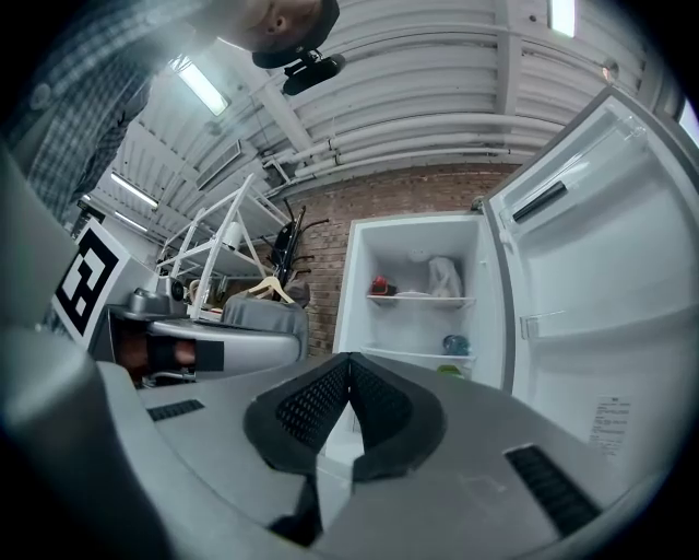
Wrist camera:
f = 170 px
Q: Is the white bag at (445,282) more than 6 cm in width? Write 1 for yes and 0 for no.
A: 1
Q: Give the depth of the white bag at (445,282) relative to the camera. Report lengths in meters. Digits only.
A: 0.643
